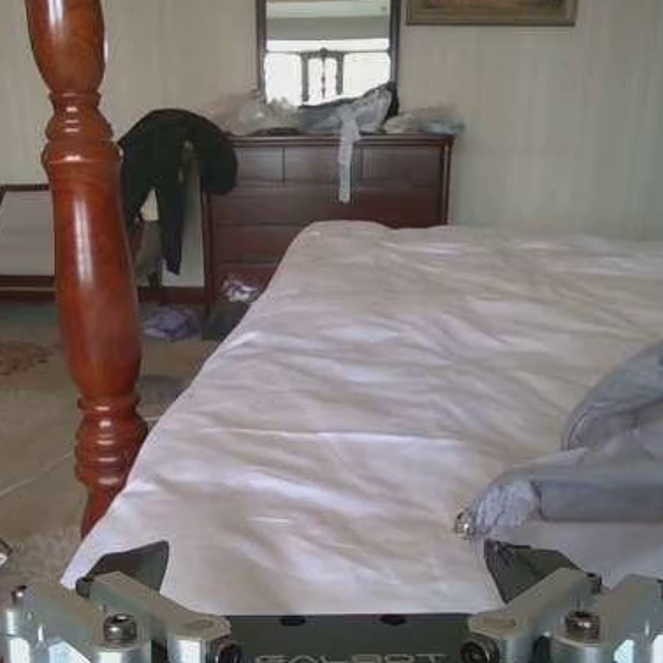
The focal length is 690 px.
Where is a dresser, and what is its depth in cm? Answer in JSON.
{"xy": [285, 192], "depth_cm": 326.3}
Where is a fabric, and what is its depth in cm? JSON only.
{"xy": [403, 364], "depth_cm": 70.5}
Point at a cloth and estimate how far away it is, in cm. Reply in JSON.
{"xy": [157, 145], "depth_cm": 292.1}
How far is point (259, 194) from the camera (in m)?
3.278
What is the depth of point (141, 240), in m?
3.115
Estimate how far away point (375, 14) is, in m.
3.369
